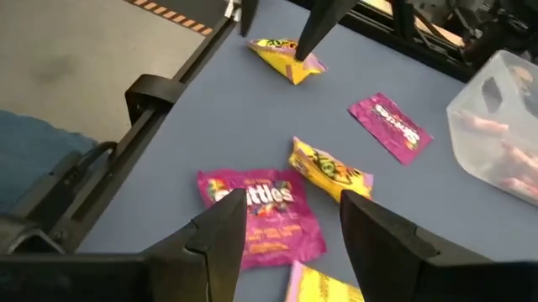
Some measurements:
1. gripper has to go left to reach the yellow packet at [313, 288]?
no
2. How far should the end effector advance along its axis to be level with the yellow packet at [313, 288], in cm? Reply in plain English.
The yellow packet at [313, 288] lies ahead of the gripper tips, along the gripper axis, by 3.1cm.
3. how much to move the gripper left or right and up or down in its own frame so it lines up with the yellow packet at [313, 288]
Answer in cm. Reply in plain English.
The in-plane displacement from the gripper axis to the yellow packet at [313, 288] amounts to 1.5cm to the right and 8.1cm down.
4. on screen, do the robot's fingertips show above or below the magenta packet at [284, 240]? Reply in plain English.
The robot's fingertips appear above the magenta packet at [284, 240] in the frame.
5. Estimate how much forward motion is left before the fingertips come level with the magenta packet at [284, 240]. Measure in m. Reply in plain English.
The forward offset of the magenta packet at [284, 240] from the gripper's fingertips along the tool axis is 0.052m.
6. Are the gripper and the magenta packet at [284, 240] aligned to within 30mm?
no
